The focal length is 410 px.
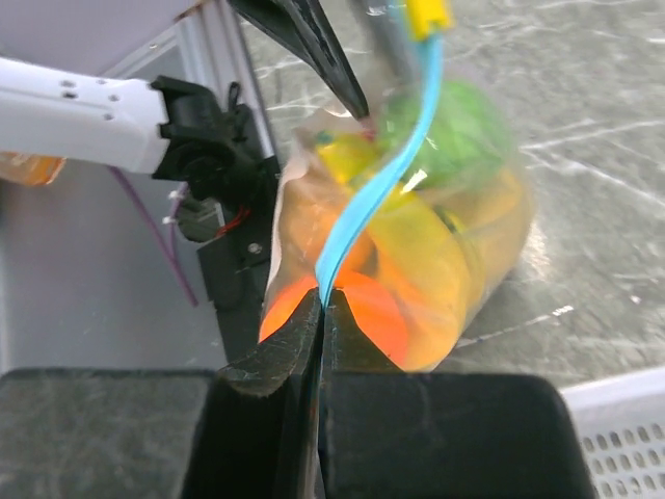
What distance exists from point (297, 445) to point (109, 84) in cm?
34.1

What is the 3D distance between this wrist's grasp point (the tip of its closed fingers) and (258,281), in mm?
307

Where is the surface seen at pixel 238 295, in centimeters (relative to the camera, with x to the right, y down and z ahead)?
(-11.2, 5.3, 45.0)

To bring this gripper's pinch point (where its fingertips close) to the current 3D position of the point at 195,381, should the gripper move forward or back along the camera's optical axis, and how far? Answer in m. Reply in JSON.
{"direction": "back", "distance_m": 0.116}

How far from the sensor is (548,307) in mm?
345

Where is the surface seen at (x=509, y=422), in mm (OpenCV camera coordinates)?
(13, 14, 31)

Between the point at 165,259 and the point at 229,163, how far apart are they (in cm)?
18.8

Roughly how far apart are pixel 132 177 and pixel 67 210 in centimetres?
12.8

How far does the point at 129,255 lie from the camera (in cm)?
52.8

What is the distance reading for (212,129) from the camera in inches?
13.99

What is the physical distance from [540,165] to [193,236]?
0.381 metres

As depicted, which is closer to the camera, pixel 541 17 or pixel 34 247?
pixel 541 17

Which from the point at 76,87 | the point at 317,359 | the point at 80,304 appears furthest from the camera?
the point at 80,304

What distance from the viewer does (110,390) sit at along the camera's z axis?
3.3 centimetres

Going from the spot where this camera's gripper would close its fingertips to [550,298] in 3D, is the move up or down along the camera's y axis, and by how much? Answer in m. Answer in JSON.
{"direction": "down", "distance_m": 0.025}

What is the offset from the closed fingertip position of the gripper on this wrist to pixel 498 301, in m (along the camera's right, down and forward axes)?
(0.145, 0.030, 0.210)

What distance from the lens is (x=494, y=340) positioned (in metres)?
0.355

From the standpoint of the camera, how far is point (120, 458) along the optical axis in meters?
0.030

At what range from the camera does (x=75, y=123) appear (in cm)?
29.0

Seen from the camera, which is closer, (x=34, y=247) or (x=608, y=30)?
(x=608, y=30)

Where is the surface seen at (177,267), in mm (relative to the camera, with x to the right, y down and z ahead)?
(-196, 24, 491)

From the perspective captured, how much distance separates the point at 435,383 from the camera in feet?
0.110

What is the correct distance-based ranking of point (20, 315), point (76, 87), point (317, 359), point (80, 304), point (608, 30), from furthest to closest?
point (20, 315), point (80, 304), point (608, 30), point (76, 87), point (317, 359)

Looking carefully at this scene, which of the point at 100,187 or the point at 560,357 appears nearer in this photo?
the point at 560,357

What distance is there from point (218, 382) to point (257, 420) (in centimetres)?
1.6

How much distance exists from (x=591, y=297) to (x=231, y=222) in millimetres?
364

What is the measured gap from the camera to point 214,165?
369 mm
